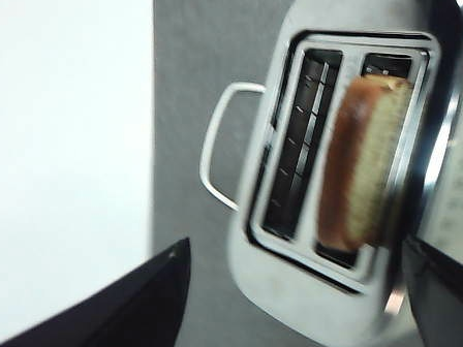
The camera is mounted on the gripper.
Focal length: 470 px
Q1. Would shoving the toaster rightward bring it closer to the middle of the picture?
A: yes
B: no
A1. B

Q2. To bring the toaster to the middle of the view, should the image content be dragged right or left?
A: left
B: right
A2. A

